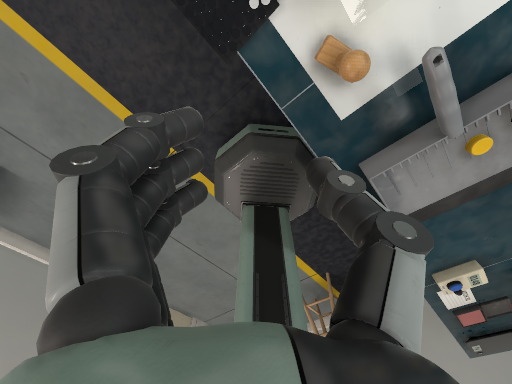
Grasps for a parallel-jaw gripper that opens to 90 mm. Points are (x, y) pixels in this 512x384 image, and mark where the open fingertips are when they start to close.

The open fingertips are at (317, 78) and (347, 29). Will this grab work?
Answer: No

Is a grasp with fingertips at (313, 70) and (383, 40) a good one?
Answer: Yes

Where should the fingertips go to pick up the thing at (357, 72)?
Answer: [[336, 87], [363, 37]]

